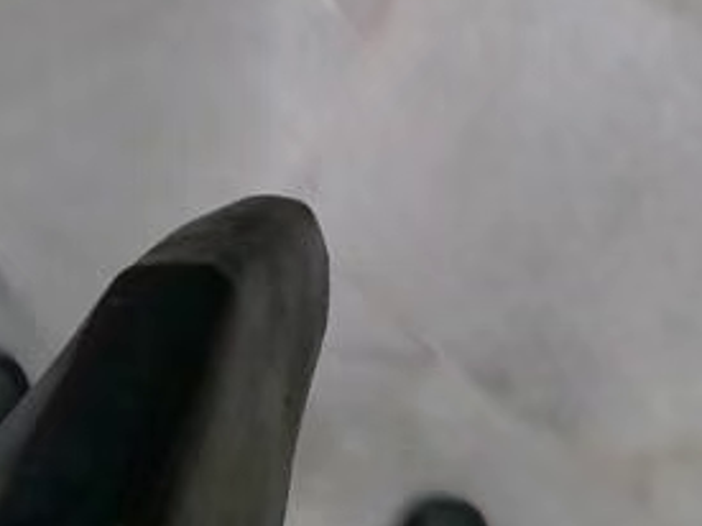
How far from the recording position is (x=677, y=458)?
650 millimetres

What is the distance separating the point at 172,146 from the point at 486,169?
211 mm

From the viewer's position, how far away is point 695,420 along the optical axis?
0.648m

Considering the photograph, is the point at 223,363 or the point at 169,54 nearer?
the point at 223,363

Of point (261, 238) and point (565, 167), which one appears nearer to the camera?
point (261, 238)

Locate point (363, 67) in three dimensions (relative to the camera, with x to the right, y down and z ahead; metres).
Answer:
(0.007, -0.132, 0.678)

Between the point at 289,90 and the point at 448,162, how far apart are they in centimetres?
11.7

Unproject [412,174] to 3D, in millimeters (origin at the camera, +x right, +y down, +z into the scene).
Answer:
(39, -60, 675)

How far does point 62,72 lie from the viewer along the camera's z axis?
0.705 m

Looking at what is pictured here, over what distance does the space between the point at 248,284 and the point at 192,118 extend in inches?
24.92

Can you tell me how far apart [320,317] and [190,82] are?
2.016ft

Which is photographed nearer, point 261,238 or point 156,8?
point 261,238

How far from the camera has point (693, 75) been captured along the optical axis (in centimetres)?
64.5

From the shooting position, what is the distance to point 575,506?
0.661 meters

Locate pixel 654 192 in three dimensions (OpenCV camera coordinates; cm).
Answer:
(19.5, -4.6, 64.9)

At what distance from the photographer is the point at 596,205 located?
65.6 centimetres

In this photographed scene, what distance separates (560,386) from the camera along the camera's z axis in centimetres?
66.2

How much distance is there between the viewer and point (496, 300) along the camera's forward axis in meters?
0.667

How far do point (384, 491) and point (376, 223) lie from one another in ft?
0.572

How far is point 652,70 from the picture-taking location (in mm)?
649

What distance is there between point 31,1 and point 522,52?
0.338 meters
